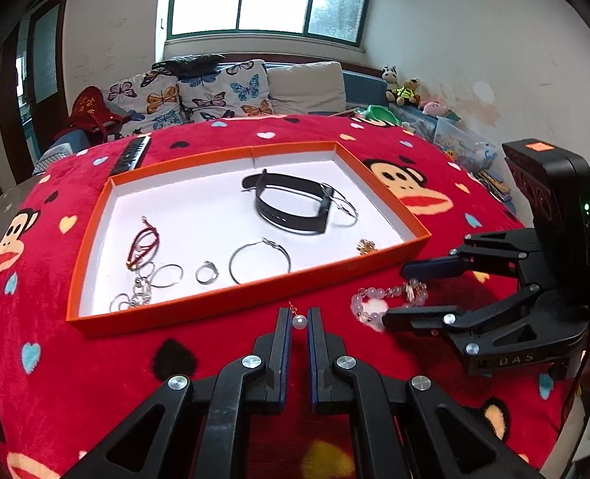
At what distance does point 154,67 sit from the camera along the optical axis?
1110 millimetres

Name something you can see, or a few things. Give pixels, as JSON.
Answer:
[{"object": "pearl earring", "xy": [300, 321]}]

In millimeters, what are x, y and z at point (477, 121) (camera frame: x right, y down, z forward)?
(1299, -876, 1232)

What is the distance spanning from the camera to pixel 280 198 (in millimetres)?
253

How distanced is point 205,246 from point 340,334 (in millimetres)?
131

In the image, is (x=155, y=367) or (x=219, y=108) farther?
(x=219, y=108)

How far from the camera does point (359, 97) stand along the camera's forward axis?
170.9cm

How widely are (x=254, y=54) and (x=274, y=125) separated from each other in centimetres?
169.5

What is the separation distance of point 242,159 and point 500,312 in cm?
29.2

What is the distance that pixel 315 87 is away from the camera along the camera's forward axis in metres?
1.498

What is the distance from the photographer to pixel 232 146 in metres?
0.344

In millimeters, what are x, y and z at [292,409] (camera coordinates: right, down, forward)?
(-2, 98, 116)

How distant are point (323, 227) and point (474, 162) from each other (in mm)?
1560

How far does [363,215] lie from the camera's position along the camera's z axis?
246mm

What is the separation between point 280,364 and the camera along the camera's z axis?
0.079m

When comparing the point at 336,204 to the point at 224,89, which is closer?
the point at 336,204

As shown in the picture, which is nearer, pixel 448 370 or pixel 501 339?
pixel 501 339

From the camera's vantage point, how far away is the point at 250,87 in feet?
4.465
